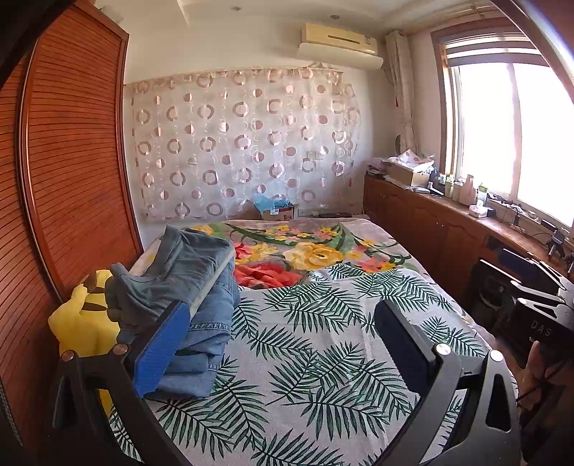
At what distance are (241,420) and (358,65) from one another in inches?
100.89

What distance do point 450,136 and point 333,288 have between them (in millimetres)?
1951

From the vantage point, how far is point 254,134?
1852 mm

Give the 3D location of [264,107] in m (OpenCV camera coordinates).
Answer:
(-0.156, -1.213, 1.755)

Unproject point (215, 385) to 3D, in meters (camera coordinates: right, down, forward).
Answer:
(-0.096, 0.209, 0.262)

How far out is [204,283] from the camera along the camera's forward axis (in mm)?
308

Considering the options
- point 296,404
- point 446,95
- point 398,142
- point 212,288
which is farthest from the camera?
point 398,142

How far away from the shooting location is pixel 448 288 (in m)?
1.232

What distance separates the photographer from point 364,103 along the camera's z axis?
1854mm

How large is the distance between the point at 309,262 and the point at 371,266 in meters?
0.312

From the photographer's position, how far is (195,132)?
1.732m

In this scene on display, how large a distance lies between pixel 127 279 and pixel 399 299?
0.508 metres

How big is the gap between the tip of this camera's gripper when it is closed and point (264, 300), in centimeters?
32.9

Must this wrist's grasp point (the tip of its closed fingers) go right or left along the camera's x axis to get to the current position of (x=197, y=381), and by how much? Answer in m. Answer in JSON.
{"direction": "left", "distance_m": 0.110}

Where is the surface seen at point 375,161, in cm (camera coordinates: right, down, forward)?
(96.3, -82.0, 204.5)

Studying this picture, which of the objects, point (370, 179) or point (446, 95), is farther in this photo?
point (370, 179)

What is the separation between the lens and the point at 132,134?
62.20 inches

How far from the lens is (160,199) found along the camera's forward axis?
75.03 inches

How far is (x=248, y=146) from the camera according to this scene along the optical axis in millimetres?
1885

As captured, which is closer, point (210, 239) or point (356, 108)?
point (210, 239)

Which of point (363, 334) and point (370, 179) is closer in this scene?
point (363, 334)

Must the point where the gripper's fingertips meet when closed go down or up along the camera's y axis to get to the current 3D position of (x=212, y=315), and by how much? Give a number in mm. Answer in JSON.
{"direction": "down", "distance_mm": 68}

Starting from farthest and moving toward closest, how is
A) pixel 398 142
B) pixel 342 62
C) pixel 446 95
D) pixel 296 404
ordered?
1. pixel 398 142
2. pixel 342 62
3. pixel 446 95
4. pixel 296 404

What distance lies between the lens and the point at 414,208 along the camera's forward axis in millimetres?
1551

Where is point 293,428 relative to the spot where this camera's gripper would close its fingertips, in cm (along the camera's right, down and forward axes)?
(1.5, 20.0, 7.4)

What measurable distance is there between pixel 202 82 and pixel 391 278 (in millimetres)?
2102

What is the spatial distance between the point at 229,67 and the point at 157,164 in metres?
1.134
